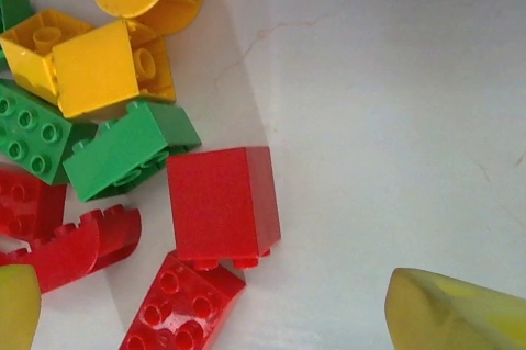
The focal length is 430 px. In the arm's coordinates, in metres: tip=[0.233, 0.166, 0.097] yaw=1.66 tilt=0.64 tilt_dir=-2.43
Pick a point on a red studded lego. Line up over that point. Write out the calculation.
Red studded lego: pixel (177, 337)
Where the gripper would land: (297, 226)
Gap right in the picture ≈ -0.043 m
Gap up in the picture ≈ -0.042 m
Picture right, in the arm's axes = (cos(yaw), sin(yaw)) = (cos(1.66), sin(1.66)) = (-0.089, 0.996)
Picture up, in the arm's axes = (-sin(yaw), cos(yaw)) = (-0.996, -0.089)
Move = gap right × picture right + gap up × picture up = -0.043 × (-0.089, 0.996) + (-0.042) × (-0.996, -0.089) = (0.046, -0.039) m
New position = tip + move = (0.233, 0.166) + (0.046, -0.039) = (0.279, 0.127) m
Distance to move = √(0.046² + (-0.039)²) = 0.060 m
Lined up before the move (within 0.02 m)? 0.060 ≥ 0.02, so no
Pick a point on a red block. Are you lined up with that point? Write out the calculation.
Red block: pixel (224, 203)
Where the gripper would land: (297, 226)
Gap right in the picture ≈ -0.019 m
Gap up in the picture ≈ 0.012 m
Picture right, in the arm's axes = (cos(yaw), sin(yaw)) = (cos(1.66), sin(1.66)) = (-0.089, 0.996)
Picture up, in the arm's axes = (-sin(yaw), cos(yaw)) = (-0.996, -0.089)
Move = gap right × picture right + gap up × picture up = -0.019 × (-0.089, 0.996) + 0.012 × (-0.996, -0.089) = (-0.010, -0.020) m
New position = tip + move = (0.233, 0.166) + (-0.010, -0.020) = (0.223, 0.146) m
Distance to move = √((-0.010)² + (-0.020)²) = 0.022 m
Lined up (within 0.02 m)? 0.022 ≥ 0.02, so no
